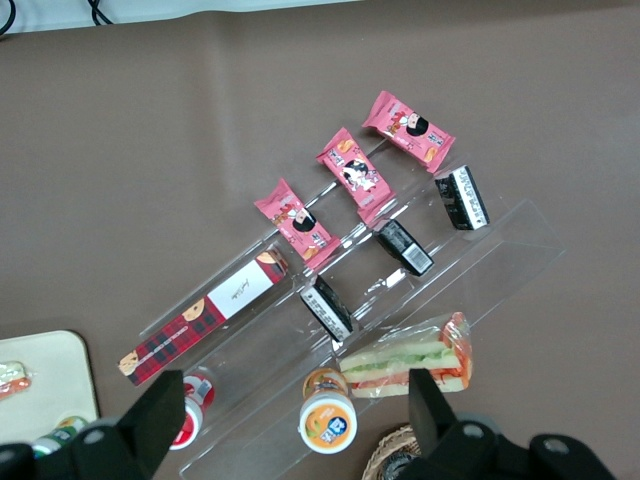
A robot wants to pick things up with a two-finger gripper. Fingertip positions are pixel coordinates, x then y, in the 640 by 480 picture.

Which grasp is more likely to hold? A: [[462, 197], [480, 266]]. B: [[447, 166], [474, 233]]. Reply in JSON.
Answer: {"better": "B", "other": "finger_hits_object"}

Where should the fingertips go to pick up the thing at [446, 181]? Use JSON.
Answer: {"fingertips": [[452, 164], [471, 233]]}

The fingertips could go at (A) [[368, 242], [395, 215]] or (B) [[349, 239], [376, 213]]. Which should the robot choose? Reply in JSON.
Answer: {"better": "A", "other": "slips"}

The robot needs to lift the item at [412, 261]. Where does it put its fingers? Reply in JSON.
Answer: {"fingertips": [[385, 262], [414, 232]]}

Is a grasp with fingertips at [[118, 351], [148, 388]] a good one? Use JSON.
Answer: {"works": false, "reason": "off_balance"}

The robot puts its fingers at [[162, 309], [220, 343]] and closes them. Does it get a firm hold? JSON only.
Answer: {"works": true}

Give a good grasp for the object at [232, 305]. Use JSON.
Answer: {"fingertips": [[193, 294], [222, 332]]}

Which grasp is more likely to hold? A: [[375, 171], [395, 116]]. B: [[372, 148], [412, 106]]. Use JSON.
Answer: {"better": "B", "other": "finger_hits_object"}

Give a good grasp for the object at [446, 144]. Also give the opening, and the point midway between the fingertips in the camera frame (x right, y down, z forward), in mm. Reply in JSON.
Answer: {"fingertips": [[391, 161], [411, 106]], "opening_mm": 84, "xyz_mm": [109, -152, 549]}

